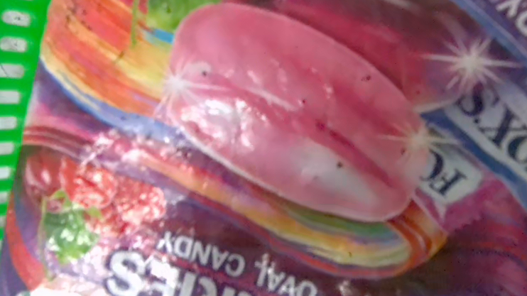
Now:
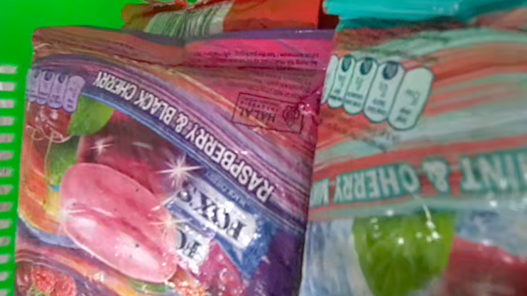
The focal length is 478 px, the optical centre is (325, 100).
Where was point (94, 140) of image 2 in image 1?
out of view
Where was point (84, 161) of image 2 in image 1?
[242, 2]
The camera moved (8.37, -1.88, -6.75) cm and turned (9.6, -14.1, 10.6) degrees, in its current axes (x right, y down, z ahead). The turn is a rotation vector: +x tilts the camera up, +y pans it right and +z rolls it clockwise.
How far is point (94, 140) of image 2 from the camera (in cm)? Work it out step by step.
Same point in image 1: out of view, so can't triangulate
Estimated depth ~ 15.4 cm
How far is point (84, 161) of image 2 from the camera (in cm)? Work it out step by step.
Same point in image 1: (242, 2)
Lens distortion: small, but non-square pixels can throw off triangulation
Estimated depth ~ 15.5 cm
